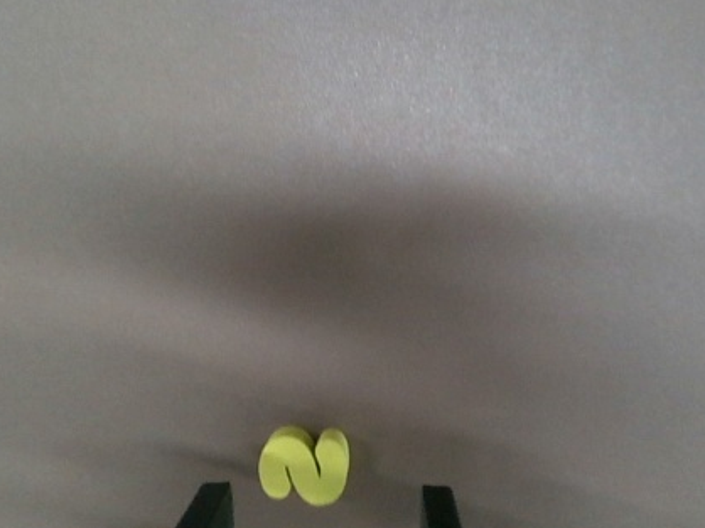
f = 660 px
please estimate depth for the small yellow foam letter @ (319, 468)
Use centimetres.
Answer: 18
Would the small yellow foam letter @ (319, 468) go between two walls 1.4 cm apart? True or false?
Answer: False.
